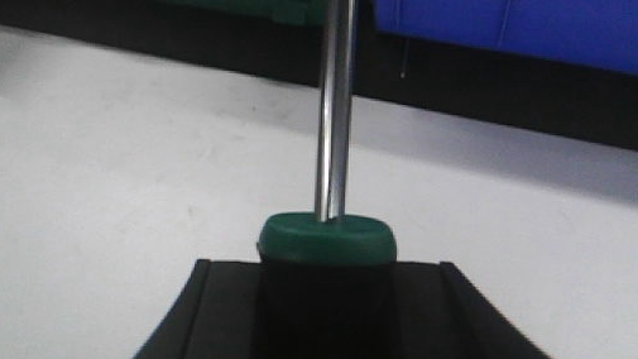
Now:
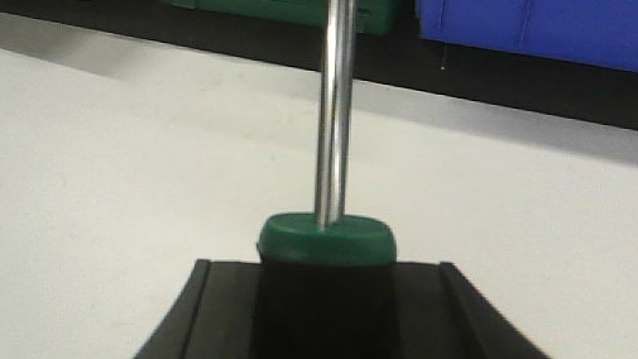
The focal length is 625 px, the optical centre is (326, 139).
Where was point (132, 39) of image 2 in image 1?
[19, 32]
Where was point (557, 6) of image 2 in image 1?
out of view
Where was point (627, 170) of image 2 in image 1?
[631, 210]
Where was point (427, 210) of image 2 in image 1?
hidden
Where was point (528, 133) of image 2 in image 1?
[510, 158]
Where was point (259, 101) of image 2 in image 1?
[176, 122]
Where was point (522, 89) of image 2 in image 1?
[502, 97]
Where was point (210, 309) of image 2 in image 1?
on the gripper
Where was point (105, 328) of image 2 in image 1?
out of view
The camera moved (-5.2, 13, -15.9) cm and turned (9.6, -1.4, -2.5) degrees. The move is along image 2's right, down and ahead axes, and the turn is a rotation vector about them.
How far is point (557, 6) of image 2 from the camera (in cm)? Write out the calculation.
In image 1: out of view, so can't triangulate
Depth ≈ 71.5 cm
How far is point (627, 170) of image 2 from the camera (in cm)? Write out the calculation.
In image 1: (631, 210)
Lens distortion: small
Corrected for the turn = (631, 210) rotated by (-9.6, 1.4, 2.5) degrees = (656, 335)
Disparity in y = 335 - 170 = 165 px
Pixels from centre = 335 - 139 = 196 px
Depth = (focal length * move down - pixels from centre * move ahead) / disparity = (625 * 13 - 196 * (-15.9)) / 165 = (8125 - (-3116.4)) / 165 = 11241.4 / 165 = 68.1 cm
